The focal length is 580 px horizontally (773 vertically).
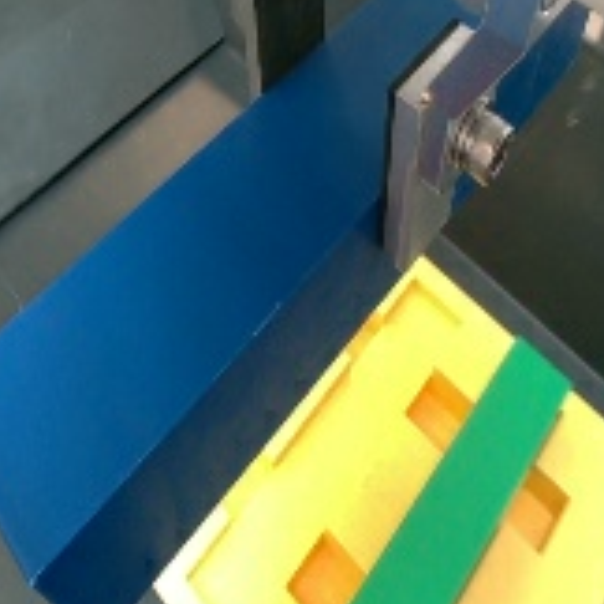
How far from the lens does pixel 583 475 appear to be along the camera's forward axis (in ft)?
1.085

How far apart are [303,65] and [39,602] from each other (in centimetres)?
31.5

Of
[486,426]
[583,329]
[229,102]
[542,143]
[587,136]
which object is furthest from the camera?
[229,102]

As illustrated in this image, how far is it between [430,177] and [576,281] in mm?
314

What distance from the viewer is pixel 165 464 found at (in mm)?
118

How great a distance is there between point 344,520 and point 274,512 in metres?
0.040

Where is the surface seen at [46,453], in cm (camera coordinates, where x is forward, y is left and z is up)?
(11.2, 4.9, -2.2)

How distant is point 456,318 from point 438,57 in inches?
10.72

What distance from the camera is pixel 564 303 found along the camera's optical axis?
41.2cm

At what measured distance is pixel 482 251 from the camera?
1.468 ft

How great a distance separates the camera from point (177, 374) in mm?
119

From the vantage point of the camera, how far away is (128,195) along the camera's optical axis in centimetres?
49.1

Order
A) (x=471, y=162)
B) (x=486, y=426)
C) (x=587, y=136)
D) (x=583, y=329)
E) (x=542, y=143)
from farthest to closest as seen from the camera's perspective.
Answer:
(x=583, y=329)
(x=542, y=143)
(x=587, y=136)
(x=486, y=426)
(x=471, y=162)

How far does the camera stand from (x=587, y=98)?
34.1 cm

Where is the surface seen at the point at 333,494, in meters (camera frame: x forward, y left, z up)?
(0.334, -0.018, -0.082)

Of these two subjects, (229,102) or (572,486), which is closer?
(572,486)

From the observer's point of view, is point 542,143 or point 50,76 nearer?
point 542,143

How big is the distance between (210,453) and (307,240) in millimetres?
42

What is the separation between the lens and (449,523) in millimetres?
293

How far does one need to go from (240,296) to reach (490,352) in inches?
10.76

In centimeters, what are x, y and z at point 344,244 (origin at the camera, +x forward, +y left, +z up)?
(13.6, -1.0, 1.0)

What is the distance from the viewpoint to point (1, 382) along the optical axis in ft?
0.391
